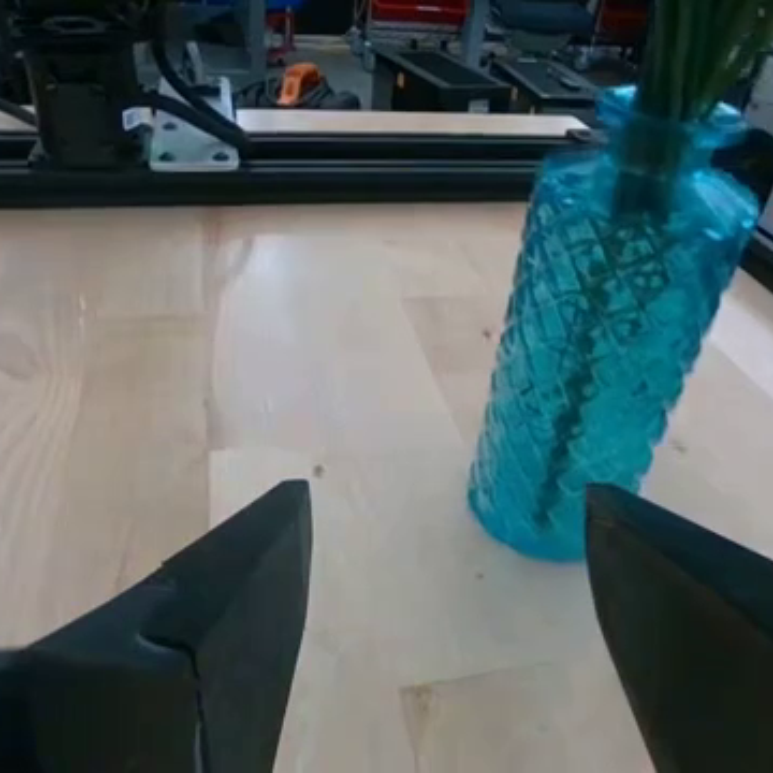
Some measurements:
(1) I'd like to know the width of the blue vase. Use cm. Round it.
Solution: 5 cm
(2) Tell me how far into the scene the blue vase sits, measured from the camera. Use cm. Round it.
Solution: 15 cm
